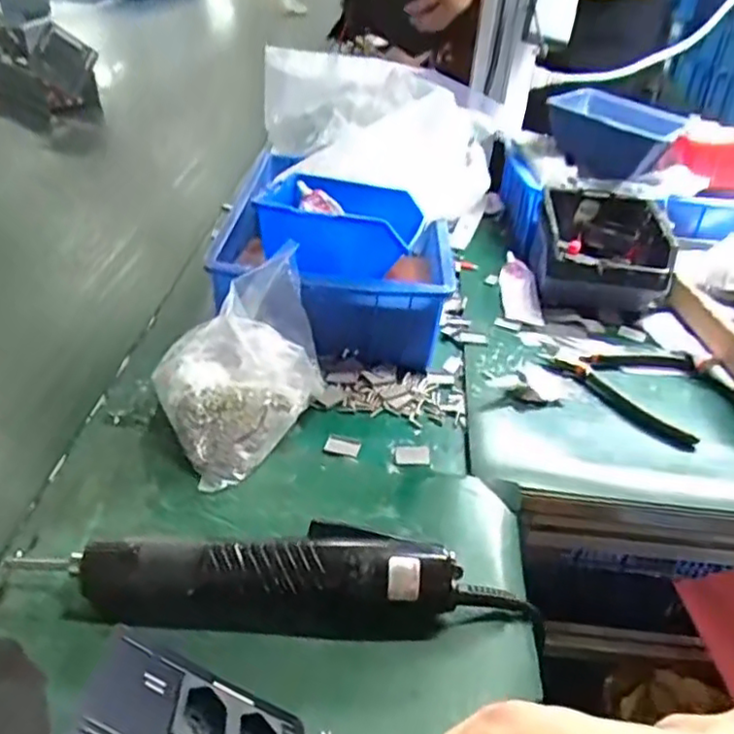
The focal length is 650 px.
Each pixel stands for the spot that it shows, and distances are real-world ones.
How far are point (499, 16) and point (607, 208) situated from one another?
230mm

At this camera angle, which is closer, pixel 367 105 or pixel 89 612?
pixel 89 612

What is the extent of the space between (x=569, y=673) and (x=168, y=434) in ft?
2.76

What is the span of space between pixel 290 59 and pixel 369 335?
12.61 inches

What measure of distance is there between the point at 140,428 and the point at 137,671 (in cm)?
21.7

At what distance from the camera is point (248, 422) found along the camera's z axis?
1.426 feet

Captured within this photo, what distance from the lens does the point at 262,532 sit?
40.6 cm

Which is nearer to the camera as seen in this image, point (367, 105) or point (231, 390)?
point (231, 390)

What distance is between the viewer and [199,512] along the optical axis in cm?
40.9

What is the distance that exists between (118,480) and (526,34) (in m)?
0.57

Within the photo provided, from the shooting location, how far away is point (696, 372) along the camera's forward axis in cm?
57.1

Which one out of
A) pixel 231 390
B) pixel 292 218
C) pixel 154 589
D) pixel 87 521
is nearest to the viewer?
pixel 154 589

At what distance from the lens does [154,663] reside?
0.914 ft

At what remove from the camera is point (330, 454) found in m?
0.46

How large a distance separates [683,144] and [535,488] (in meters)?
0.46

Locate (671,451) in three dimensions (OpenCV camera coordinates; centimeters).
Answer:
(23.3, 6.5, 49.8)

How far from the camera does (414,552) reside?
0.36 metres

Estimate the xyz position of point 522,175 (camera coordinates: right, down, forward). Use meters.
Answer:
(0.174, -0.214, 0.726)

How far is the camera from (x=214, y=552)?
34.3 cm

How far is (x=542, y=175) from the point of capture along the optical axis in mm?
742

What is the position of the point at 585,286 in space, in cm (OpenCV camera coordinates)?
(21.1, -7.7, 62.8)

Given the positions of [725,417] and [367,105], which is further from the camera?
[367,105]

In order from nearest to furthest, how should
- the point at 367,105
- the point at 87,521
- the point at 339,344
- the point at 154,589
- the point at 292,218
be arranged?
the point at 154,589 < the point at 87,521 < the point at 292,218 < the point at 339,344 < the point at 367,105
